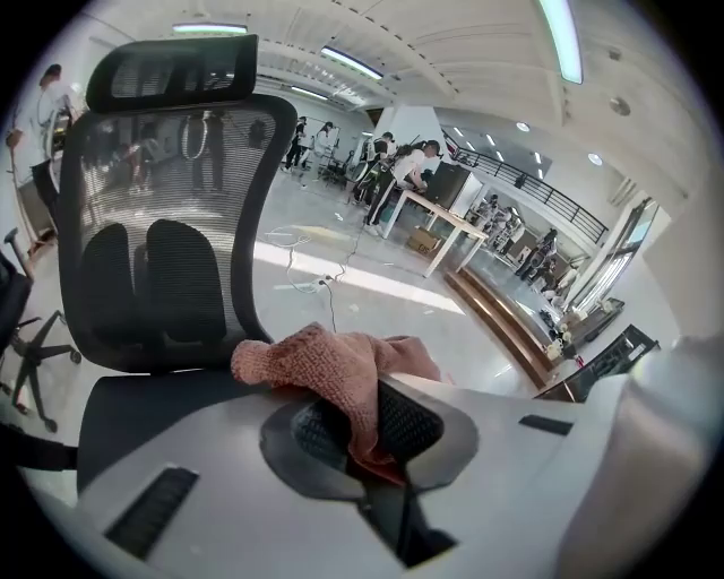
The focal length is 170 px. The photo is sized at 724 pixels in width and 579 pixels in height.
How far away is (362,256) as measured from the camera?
5.941 ft

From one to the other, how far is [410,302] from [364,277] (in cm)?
46.7

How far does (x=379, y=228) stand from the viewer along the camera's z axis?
7.947ft

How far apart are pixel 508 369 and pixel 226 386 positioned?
211.3 centimetres

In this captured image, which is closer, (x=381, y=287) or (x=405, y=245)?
(x=381, y=287)

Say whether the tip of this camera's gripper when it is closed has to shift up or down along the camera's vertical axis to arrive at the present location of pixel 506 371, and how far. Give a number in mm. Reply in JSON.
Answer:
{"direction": "down", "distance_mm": 752}

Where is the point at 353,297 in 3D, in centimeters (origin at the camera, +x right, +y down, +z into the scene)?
(-6.9, 7.2, 128.5)

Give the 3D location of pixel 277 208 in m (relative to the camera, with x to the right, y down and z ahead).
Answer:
(-1.125, -1.063, 2.010)

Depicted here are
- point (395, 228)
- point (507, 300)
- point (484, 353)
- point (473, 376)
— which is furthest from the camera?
point (395, 228)

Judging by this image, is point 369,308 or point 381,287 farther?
point 381,287

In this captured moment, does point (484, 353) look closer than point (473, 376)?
No

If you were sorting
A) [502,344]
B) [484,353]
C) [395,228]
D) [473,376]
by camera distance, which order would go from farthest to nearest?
[395,228]
[502,344]
[484,353]
[473,376]

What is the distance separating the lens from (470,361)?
1.216 metres

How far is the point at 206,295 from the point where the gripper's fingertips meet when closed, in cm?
33.7

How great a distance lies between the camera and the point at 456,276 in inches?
84.49

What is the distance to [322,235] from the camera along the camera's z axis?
1845 millimetres

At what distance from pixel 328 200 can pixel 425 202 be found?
6.200ft

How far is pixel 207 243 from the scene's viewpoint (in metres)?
0.240

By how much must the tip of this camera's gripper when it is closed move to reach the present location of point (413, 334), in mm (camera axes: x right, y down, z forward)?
(373, 289, 1117)

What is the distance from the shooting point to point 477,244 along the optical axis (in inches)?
83.52

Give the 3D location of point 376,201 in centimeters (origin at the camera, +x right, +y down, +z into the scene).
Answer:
(18.0, -115.5, 212.2)

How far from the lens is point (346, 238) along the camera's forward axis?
78.86 inches

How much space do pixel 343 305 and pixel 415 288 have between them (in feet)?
2.848

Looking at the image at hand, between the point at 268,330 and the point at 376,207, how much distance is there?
196.5 centimetres

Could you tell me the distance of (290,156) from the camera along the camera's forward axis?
4.019 metres

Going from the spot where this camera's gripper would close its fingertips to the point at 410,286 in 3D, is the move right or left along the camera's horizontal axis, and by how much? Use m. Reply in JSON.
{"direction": "right", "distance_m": 0.475}

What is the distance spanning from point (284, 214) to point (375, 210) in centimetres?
117.3
